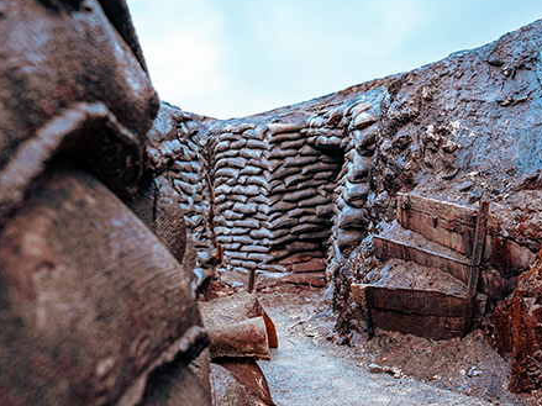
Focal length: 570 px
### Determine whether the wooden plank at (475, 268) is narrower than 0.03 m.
no

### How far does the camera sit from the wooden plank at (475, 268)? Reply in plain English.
3.34 m.

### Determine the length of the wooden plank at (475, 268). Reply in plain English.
About 0.80 m.

